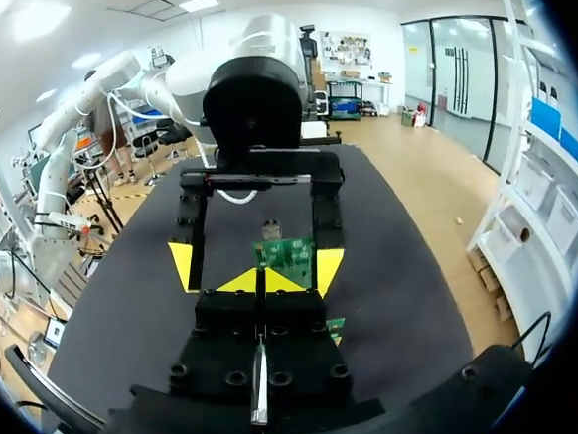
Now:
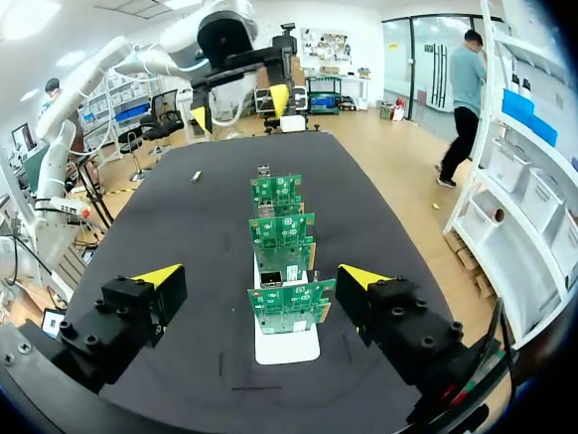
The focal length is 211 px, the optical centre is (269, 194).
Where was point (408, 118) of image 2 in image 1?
[430, 125]
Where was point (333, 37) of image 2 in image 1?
[352, 40]
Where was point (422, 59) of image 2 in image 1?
[443, 63]
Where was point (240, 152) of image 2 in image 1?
hidden
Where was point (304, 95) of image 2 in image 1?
[325, 100]
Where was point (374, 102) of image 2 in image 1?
[396, 108]
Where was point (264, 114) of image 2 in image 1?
hidden
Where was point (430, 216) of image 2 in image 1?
[453, 231]
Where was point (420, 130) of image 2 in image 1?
[442, 137]
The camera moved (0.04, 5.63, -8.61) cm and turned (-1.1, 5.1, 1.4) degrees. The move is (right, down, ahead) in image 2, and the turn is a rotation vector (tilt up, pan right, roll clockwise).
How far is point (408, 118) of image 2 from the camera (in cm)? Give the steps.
In image 1: (430, 125)
Lens distortion: too large to triangulate
Depth ~ 331.9 cm
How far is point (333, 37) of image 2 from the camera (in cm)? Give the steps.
In image 1: (352, 40)
Lens distortion: too large to triangulate
Depth ~ 295.4 cm
